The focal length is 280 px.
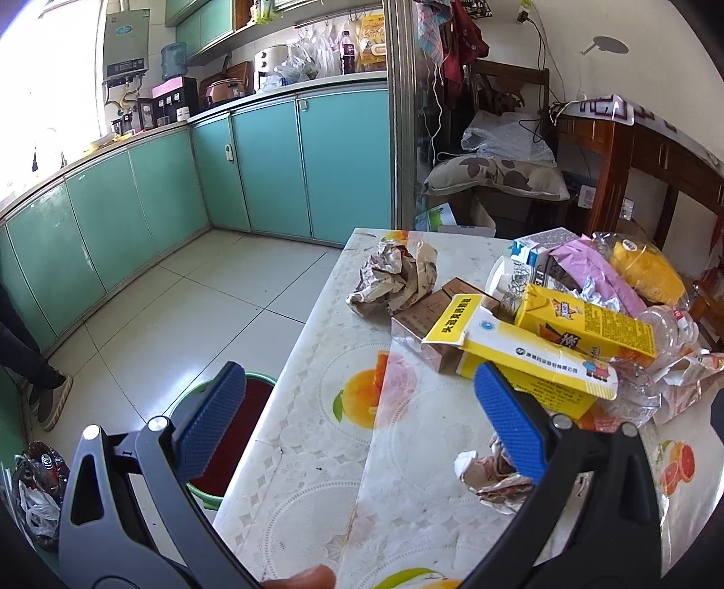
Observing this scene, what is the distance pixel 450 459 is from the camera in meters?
0.146

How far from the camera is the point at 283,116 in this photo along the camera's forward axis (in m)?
1.001

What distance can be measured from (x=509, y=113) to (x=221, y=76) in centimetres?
194.4

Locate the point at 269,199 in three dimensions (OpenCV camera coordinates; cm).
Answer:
(-45.5, -42.7, 129.3)

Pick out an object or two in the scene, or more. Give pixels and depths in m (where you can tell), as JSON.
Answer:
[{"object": "small foil wad", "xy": [493, 475]}, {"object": "crumpled brown paper", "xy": [394, 278], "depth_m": 0.236}, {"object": "fruit-print cloth", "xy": [317, 453], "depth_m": 0.156}]

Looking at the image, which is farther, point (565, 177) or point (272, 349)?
point (565, 177)

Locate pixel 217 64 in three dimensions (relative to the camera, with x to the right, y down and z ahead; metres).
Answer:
(-1.120, -1.724, 1.447)

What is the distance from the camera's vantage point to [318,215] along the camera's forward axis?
48.37 inches

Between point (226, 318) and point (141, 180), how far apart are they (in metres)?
0.990

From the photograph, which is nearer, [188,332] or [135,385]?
[135,385]

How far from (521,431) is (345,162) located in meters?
1.096

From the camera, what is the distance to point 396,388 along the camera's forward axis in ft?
0.645

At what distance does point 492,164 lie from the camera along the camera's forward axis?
759mm

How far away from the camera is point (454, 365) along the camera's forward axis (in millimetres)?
208

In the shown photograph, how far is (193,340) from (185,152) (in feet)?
3.857

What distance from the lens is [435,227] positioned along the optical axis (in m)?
0.885

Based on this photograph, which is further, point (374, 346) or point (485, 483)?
point (374, 346)

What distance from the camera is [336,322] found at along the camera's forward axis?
0.845 ft
